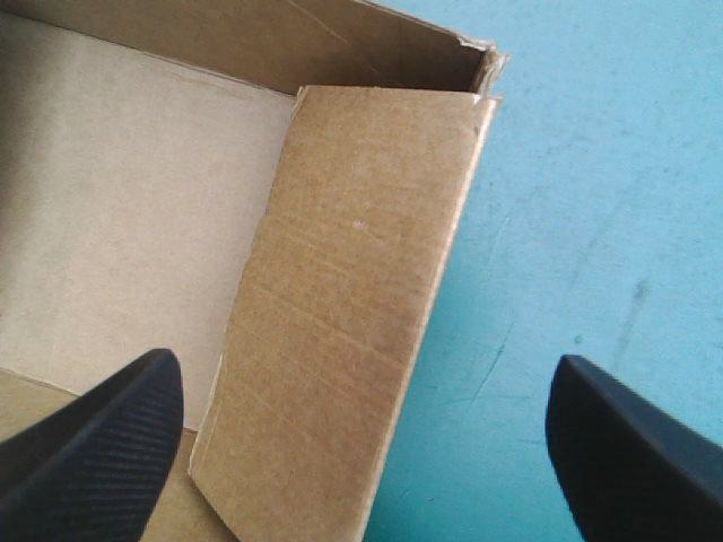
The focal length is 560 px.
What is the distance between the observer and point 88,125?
11.37 inches

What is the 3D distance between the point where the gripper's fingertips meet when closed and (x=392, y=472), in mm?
182

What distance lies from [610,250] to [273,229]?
0.166 meters

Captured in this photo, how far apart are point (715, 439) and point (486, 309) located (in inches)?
4.93

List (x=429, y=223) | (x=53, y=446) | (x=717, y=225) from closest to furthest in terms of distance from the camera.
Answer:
(x=53, y=446) < (x=429, y=223) < (x=717, y=225)

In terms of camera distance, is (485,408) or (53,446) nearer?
(53,446)

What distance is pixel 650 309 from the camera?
0.272 meters

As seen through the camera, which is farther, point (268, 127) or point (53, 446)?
point (268, 127)

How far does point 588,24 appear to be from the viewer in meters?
0.270

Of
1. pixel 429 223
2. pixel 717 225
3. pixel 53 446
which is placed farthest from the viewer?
pixel 717 225

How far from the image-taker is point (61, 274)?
292 millimetres

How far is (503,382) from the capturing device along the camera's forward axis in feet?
0.912

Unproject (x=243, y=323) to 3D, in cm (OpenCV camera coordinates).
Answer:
(-4.5, 3.0, 21.4)

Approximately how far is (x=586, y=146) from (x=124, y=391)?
24.2 cm

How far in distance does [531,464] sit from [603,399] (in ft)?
0.662

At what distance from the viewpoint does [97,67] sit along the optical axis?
11.31 inches

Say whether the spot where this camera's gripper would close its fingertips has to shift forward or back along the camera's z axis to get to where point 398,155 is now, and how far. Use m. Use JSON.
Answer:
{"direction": "forward", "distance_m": 0.051}

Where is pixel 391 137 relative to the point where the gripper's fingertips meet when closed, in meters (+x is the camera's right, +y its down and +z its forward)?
(0.008, -0.066, 0.054)

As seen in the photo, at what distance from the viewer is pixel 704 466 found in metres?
0.078

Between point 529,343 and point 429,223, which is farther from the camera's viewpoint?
point 529,343

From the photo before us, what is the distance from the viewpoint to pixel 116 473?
0.093m

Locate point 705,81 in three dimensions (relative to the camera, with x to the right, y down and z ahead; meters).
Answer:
(0.164, -0.077, 0.267)

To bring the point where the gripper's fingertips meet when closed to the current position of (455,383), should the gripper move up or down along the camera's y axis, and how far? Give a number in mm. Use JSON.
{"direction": "down", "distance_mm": 37}

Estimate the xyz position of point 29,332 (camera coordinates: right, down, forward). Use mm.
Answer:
(-173, 46, 294)

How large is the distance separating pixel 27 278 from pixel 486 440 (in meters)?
0.250

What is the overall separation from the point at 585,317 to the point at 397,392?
0.157m

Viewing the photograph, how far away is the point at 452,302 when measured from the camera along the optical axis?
279mm
